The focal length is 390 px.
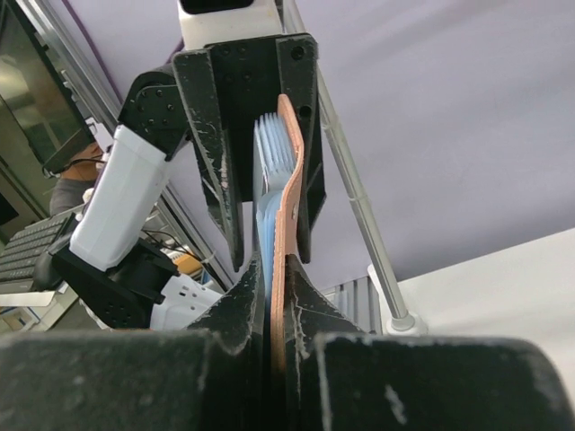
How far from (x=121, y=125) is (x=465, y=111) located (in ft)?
1.69

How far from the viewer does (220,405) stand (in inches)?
1.62

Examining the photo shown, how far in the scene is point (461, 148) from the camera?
642mm

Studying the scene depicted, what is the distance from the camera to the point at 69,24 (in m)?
0.64

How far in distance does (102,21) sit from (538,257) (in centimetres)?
80.2

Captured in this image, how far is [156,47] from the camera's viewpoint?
0.64m

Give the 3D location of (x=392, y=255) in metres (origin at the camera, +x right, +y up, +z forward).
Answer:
(0.203, -0.078, 0.757)

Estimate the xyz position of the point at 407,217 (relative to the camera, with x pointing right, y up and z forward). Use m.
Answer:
(0.219, -0.004, 0.714)

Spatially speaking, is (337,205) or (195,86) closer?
(195,86)

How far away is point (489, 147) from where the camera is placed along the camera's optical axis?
63.3 cm

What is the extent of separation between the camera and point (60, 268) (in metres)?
0.42

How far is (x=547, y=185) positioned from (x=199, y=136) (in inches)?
25.38

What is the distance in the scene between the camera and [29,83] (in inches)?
23.16

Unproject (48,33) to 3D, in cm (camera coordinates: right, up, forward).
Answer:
(-39.4, 30.0, 62.8)

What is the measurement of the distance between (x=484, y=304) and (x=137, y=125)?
54.6 centimetres

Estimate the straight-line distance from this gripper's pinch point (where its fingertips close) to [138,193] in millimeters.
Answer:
269

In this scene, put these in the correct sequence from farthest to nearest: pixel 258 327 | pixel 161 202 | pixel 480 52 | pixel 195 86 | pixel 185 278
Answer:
pixel 161 202, pixel 480 52, pixel 185 278, pixel 195 86, pixel 258 327

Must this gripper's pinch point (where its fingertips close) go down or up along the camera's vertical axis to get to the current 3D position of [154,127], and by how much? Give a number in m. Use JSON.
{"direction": "up", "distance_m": 0.093}

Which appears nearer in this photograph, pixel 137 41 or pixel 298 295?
pixel 298 295

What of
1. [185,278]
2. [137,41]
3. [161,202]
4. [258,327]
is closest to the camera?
[258,327]

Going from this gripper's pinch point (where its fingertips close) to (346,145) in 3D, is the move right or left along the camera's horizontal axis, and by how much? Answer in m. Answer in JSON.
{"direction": "right", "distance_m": 0.077}

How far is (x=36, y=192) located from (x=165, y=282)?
4706 millimetres

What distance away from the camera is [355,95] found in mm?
628

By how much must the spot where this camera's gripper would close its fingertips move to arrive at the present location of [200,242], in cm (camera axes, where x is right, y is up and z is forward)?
(-17.3, -3.9, 64.2)

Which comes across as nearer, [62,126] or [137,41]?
[62,126]

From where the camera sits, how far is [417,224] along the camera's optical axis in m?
0.72

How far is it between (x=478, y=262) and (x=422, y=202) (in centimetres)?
13.9
